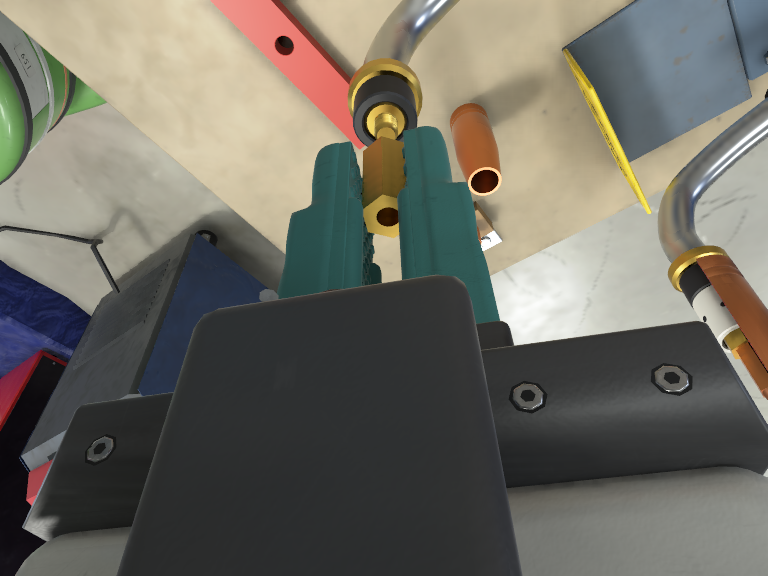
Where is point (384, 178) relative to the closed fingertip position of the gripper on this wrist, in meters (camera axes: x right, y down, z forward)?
(-0.001, 0.003, -0.012)

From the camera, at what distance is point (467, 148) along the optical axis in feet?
1.087

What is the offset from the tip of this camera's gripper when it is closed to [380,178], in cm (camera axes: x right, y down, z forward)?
(-0.2, 0.3, -1.2)

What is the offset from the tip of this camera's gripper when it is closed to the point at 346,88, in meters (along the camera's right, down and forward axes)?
(-0.025, -0.098, 0.191)

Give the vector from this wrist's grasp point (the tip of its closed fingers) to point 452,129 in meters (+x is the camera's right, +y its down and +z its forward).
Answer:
(0.047, -0.077, 0.209)

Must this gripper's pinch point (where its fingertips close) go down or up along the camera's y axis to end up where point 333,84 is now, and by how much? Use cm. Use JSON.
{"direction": "up", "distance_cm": 10.0}

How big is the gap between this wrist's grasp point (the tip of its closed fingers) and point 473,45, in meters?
0.229

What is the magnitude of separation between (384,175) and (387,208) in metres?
0.010

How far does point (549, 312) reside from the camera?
1.799m

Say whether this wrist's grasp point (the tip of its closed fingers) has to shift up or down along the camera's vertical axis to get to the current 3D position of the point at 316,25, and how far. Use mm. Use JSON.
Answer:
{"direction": "up", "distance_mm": 131}

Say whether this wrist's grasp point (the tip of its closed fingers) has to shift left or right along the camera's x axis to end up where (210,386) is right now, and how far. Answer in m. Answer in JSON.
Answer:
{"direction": "left", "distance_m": 0.018}

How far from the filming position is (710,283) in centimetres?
23.5

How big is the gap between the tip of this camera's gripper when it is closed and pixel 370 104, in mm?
34

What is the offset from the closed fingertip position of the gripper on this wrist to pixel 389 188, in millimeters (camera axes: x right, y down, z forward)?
(1, 6, -15)

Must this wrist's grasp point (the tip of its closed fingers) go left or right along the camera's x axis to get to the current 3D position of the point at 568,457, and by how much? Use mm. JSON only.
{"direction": "right", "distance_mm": 21}

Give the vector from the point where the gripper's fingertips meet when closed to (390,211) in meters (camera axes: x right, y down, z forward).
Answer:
(0.001, 0.011, -0.006)

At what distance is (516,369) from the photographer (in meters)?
0.072

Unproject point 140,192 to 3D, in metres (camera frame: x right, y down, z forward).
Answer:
(-0.663, -0.260, 1.434)

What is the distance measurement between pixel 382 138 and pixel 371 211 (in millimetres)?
29
